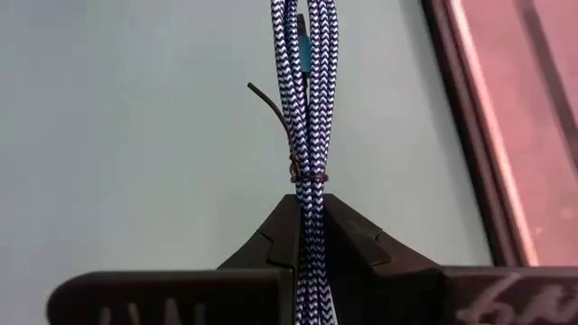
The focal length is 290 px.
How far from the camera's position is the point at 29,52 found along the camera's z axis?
231mm

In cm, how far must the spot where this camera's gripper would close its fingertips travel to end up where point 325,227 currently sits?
2.0

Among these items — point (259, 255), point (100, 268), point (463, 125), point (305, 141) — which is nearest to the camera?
point (259, 255)

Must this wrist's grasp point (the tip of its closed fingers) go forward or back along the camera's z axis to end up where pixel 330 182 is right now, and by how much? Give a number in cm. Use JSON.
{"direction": "forward", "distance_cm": 12.7}

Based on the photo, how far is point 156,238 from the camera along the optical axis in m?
0.218

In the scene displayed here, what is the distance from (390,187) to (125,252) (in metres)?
0.211

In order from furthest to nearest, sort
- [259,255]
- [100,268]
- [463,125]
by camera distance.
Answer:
[463,125] → [100,268] → [259,255]

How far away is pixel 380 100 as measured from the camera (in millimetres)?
252

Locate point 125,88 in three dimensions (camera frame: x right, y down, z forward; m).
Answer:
(-0.130, -0.059, 0.233)

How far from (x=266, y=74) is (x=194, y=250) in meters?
0.152

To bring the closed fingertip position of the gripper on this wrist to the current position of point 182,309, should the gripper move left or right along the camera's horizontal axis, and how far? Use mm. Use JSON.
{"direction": "left", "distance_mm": 23}

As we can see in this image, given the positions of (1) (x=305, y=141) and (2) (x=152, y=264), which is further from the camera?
(2) (x=152, y=264)

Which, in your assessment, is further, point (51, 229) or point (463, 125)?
point (463, 125)

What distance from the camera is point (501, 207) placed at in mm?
238

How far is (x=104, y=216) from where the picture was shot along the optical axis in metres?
0.217

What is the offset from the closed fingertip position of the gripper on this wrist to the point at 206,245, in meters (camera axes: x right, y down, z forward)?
(-0.071, 0.044, 0.111)

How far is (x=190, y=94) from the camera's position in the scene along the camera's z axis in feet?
0.778

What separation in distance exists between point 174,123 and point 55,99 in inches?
3.71

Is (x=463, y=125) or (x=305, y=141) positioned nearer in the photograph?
(x=305, y=141)

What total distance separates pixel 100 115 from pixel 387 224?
0.802 ft

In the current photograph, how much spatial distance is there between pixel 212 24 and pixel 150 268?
0.202m

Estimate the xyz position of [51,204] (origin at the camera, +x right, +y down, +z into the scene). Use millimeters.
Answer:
(-175, 32, 215)

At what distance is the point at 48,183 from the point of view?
0.711 ft

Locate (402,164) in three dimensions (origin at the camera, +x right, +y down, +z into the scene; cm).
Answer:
(9.7, 0.2, 24.5)

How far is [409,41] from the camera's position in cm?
26.3

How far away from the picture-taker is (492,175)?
0.795 feet

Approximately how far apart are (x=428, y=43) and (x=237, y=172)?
20.8cm
